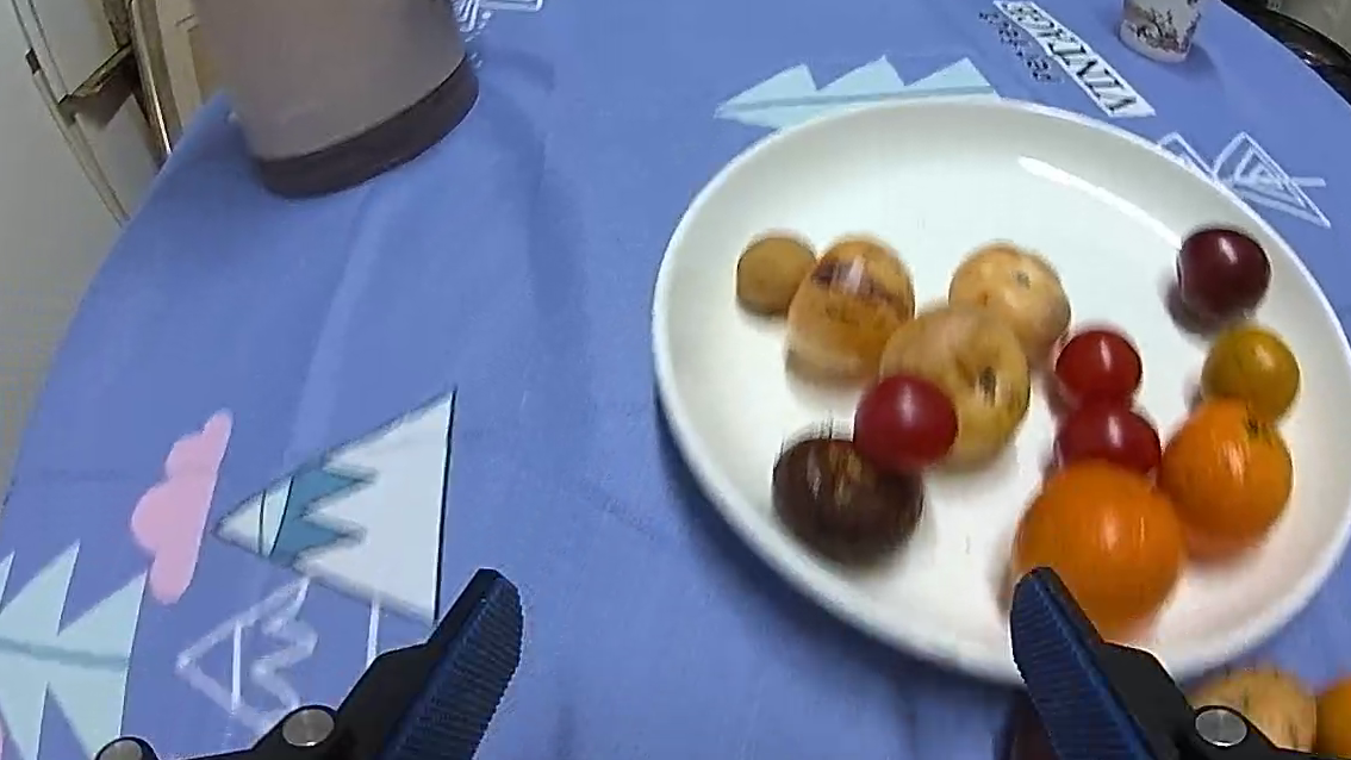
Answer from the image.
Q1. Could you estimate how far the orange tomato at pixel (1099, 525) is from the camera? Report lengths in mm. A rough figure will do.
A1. 162 mm

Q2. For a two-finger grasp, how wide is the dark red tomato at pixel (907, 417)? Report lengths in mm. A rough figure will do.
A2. 27 mm

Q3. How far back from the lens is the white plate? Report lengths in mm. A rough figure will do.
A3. 309 mm

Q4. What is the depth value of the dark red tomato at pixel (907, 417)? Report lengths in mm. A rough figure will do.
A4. 183 mm

